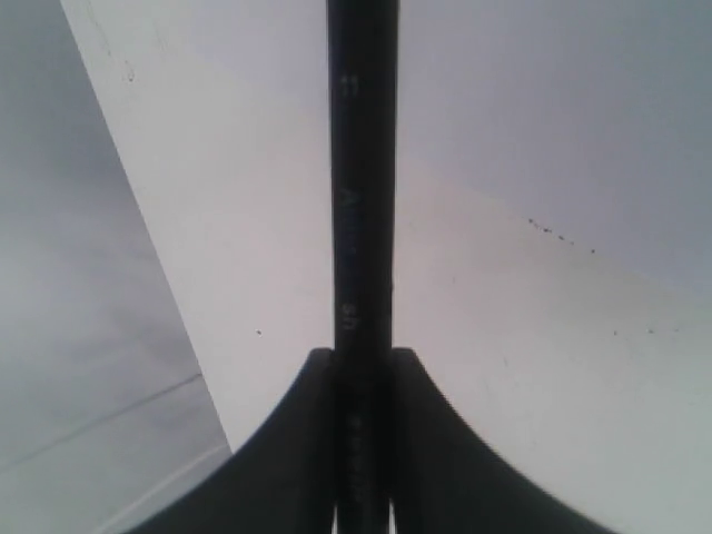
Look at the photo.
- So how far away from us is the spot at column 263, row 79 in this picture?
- approx. 217 mm
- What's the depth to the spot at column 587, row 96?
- approx. 138 mm
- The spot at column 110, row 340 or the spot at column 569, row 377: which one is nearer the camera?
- the spot at column 569, row 377
